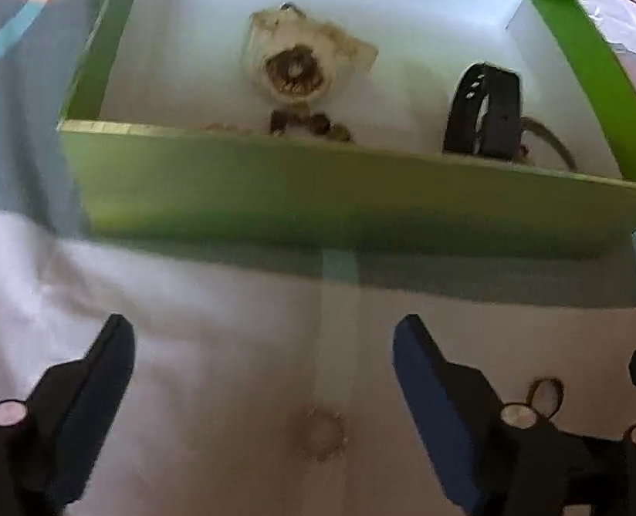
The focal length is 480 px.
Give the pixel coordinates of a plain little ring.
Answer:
[546,395]

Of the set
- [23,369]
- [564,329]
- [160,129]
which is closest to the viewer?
[160,129]

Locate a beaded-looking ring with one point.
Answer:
(322,430)

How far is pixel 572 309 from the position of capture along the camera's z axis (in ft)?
0.745

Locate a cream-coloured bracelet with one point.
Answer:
(301, 61)

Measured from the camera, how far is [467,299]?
213mm

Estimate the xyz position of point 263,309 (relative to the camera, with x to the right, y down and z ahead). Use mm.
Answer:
(-21, 21, 188)

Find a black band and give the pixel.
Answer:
(481, 111)

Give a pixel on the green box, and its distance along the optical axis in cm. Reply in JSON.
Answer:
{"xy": [361, 203], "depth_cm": 17.1}

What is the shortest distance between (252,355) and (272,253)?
0.044m

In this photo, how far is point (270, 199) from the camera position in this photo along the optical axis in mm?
165

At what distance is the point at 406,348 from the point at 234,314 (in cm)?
9.0

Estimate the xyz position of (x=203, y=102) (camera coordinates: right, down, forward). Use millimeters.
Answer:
(-57, -78, 224)

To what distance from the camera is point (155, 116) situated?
0.213 m

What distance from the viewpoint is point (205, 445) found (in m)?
0.161

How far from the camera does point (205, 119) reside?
21.9 centimetres

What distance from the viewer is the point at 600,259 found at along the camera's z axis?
0.813ft

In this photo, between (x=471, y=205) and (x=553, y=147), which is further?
(x=553, y=147)

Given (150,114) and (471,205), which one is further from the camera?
(150,114)

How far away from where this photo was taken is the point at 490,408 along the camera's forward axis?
0.084m

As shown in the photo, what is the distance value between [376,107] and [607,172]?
14.6 cm

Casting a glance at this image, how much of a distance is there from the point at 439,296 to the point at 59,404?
16.9cm
